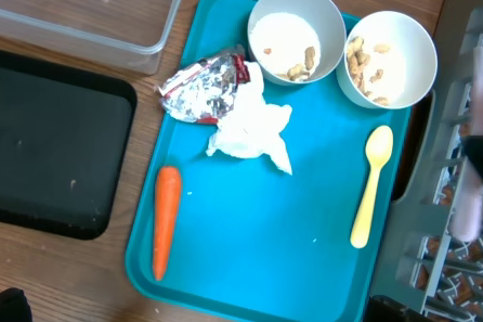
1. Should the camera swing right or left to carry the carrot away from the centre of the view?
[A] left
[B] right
[B] right
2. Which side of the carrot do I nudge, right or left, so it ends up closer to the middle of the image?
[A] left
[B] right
[A] left
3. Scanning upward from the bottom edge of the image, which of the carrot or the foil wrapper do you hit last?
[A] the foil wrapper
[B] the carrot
[A] the foil wrapper
